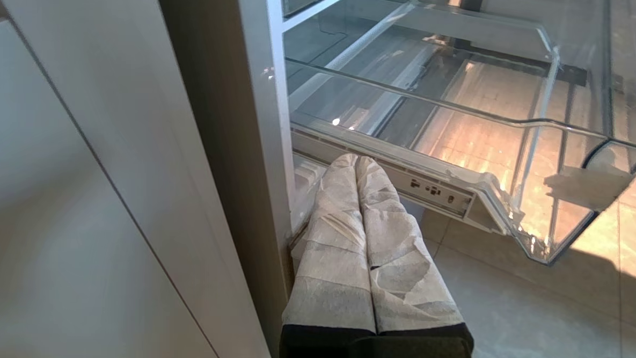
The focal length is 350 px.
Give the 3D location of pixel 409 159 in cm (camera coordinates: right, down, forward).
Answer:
(8.9, -1.9, 34.0)

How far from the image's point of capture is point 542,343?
108.2 centimetres

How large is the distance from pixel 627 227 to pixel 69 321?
5.911 ft

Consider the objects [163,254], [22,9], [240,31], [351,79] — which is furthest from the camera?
[351,79]

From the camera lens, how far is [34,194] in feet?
0.540

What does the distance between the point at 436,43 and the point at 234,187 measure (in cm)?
57.4

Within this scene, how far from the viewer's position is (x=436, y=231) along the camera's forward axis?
1416 millimetres

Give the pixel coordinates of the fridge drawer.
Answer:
[586,145]

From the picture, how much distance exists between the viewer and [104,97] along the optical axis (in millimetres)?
179

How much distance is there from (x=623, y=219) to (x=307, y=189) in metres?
1.606

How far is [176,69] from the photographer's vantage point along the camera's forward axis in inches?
8.51

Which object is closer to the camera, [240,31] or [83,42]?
[83,42]

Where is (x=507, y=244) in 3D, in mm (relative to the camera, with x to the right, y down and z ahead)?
(744, 258, 1359)

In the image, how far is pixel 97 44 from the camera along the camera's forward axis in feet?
0.553

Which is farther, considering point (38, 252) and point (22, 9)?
point (38, 252)

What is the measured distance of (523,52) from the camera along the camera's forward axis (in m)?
0.632

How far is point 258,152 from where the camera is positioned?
11.09 inches

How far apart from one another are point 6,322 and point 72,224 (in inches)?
2.08
